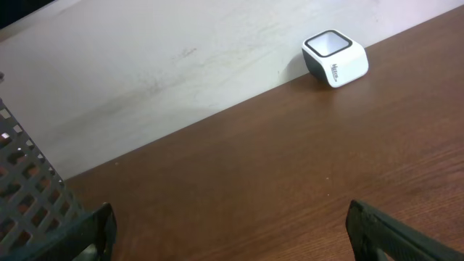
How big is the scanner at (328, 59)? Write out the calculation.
Actual size ≈ 11.4 cm
Edge pixels: (309, 69), (360, 45)
Size in pixels = √((360 − 309)² + (69 − 45)²) = 56 px
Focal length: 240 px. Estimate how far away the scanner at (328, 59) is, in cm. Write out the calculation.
Distance = focal length × actual size / size in pixels = 240 × 11.4 / 56 = 48.9 cm
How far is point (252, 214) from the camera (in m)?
0.32
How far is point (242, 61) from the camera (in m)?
0.59
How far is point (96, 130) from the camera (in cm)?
63.1
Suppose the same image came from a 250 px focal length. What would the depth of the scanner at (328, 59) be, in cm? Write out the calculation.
Distance = focal length × actual size / size in pixels = 250 × 11.4 / 56 = 50.9 cm
